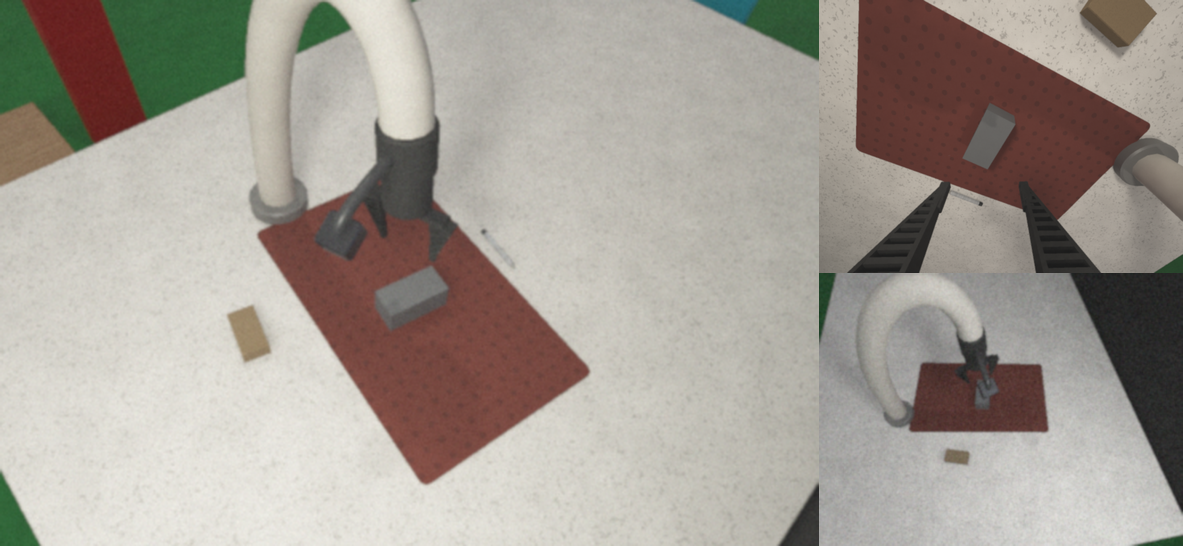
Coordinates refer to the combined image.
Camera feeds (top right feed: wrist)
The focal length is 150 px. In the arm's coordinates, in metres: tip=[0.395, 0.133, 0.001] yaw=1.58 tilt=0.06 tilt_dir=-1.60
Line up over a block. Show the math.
Block: at (989, 136)
Going straight down, the gripper lands at: (992, 139)
Error right in the picture ~ -0.004 m
Error up in the picture ~ 0.005 m
Picture right, in the arm's axes = (cos(yaw), sin(yaw)) = (cos(1.58), sin(1.58)) = (-0.009, 1.000)
Picture up, in the arm's axes = (-sin(yaw), cos(yaw)) = (-1.000, -0.009)
Move = error right * picture right + error up * picture up = -0.004 * (-0.009, 1.000) + 0.005 * (-1.000, -0.009) = (-0.005, -0.004) m
Goal = tip + move = (0.395, 0.133) + (-0.005, -0.004) = (0.390, 0.129) m
Length of the move = sqrt((-0.005)**2 + (-0.004)**2) = 0.006 m
Lined up already (within 0.02 m)? 0.006 < 0.02, so yes
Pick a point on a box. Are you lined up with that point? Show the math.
Box: at (1118, 18)
Going straight down, the gripper lands at: (992, 139)
Error right in the picture ~ 0.142 m
Error up in the picture ~ 0.147 m
Picture right, in the arm's axes = (cos(yaw), sin(yaw)) = (cos(1.58), sin(1.58)) = (-0.009, 1.000)
Picture up, in the arm's axes = (-sin(yaw), cos(yaw)) = (-1.000, -0.009)
Move = error right * picture right + error up * picture up = 0.142 * (-0.009, 1.000) + 0.147 * (-1.000, -0.009) = (-0.148, 0.141) m
Goal = tip + move = (0.395, 0.133) + (-0.148, 0.141) = (0.247, 0.274) m
Length of the move = sqrt((-0.148)**2 + 0.141**2) = 0.204 m
Lined up (within 0.02 m)? 0.204 >= 0.02, so no
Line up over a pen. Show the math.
Pen: at (966, 198)
Going straight down, the gripper lands at: (992, 139)
Error right in the picture ~ -0.062 m
Error up in the picture ~ -0.162 m
Picture right, in the arm's axes = (cos(yaw), sin(yaw)) = (cos(1.58), sin(1.58)) = (-0.009, 1.000)
Picture up, in the arm's axes = (-sin(yaw), cos(yaw)) = (-1.000, -0.009)
Move = error right * picture right + error up * picture up = -0.062 * (-0.009, 1.000) + (-0.162) * (-1.000, -0.009) = (0.163, -0.061) m
Goal = tip + move = (0.395, 0.133) + (0.163, -0.061) = (0.558, 0.072) m
Length of the move = sqrt(0.163**2 + (-0.061)**2) = 0.174 m
Lined up already (within 0.02 m)? 0.174 >= 0.02, so no
